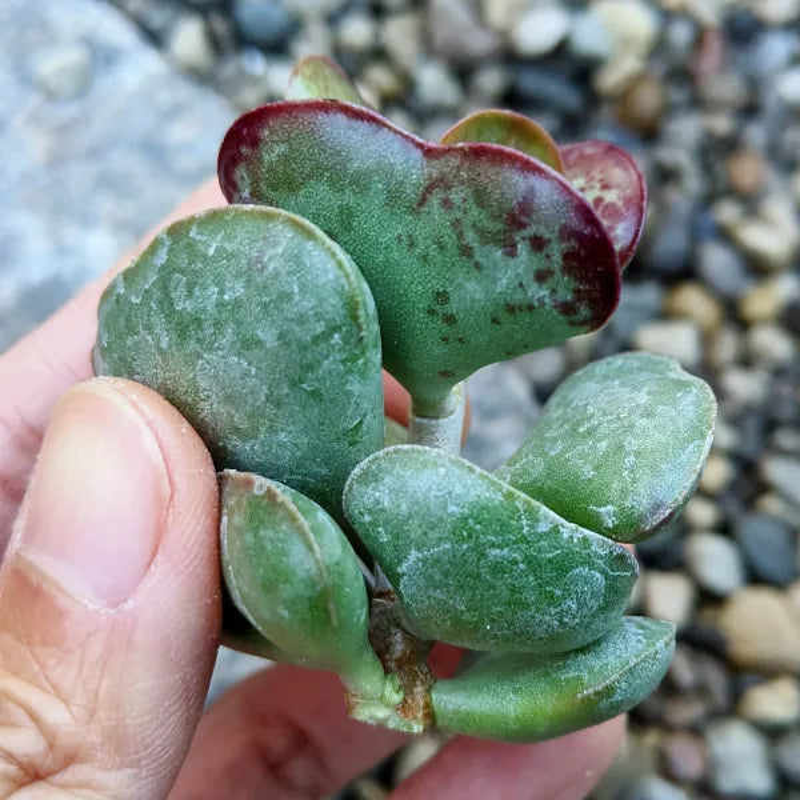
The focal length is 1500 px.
Q1. Report the depth value at the small stone at pixel column 672, row 340. Tell me briefly.
A1. Roughly 307 mm from the viewpoint.

Q2. The point at column 331, row 302 — depth? Tell me briefly.
A2. 152 mm or so.

Q3. please estimate depth for the adromischus plant at pixel column 431, row 320
Tell me briefly.
A3. I'd say 160 mm.

Q4. Can you tell if the point at column 275, row 399 is closer to the camera than the pebble at pixel column 768, row 548?
A4. Yes

Q5. the point at column 414, row 186 further from lens than the point at column 695, row 126
A5. No

Q6. If you stretched a string from the pebble at pixel column 768, row 548 straight to the green succulent leaf at pixel column 435, row 236, how long would it be? Tell me briefly.
A6. The distance is about 154 mm.

Q7. depth from camera for the green succulent leaf at pixel column 435, row 236
Tell me briefly.
A7. Around 154 mm.

